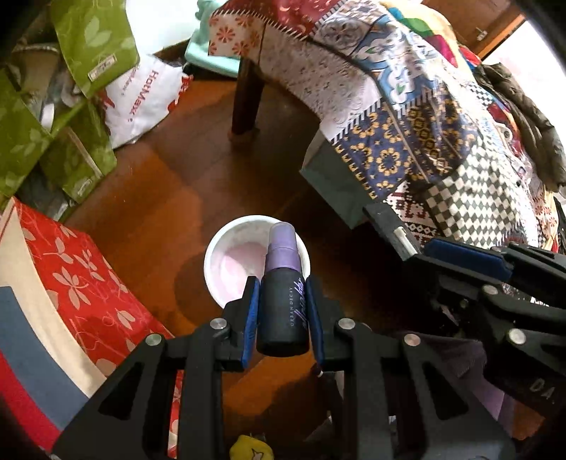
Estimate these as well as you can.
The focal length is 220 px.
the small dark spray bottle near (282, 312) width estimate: 2.2 cm
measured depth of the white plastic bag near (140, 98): 44.6 cm
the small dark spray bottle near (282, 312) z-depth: 9.5 cm
